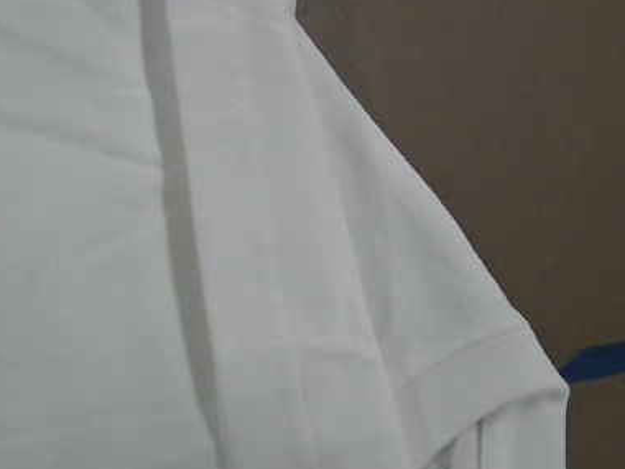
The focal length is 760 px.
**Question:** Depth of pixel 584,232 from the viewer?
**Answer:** Somewhere near 26.6 cm.

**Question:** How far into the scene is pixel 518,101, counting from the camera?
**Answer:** Looks like 27.7 cm.

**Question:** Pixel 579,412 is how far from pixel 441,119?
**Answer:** Roughly 10.5 cm.

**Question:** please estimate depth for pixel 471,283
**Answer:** The camera is 24.0 cm from pixel 471,283.

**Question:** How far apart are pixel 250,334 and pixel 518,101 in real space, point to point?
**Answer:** Best guess: 13.4 cm.

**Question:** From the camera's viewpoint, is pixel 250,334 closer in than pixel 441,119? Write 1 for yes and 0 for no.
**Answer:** 1

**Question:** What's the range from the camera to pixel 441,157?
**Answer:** Its depth is about 26.0 cm.

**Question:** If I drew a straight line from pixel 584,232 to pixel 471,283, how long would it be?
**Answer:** My estimate is 5.4 cm.

